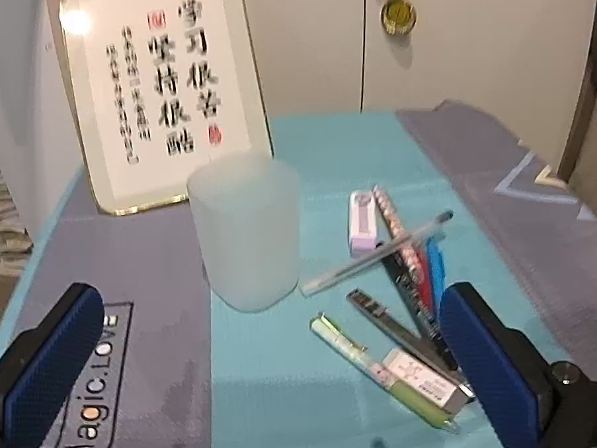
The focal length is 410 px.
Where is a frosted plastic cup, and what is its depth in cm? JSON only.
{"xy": [244, 232], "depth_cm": 24.3}
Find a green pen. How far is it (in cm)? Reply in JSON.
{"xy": [375, 368], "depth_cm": 23.1}
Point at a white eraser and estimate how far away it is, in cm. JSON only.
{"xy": [422, 376], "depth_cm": 21.8}
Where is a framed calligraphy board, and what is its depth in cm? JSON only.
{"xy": [160, 83], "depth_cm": 38.4}
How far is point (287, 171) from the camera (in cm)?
27.7
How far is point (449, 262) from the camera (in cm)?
31.6
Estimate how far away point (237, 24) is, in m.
0.402
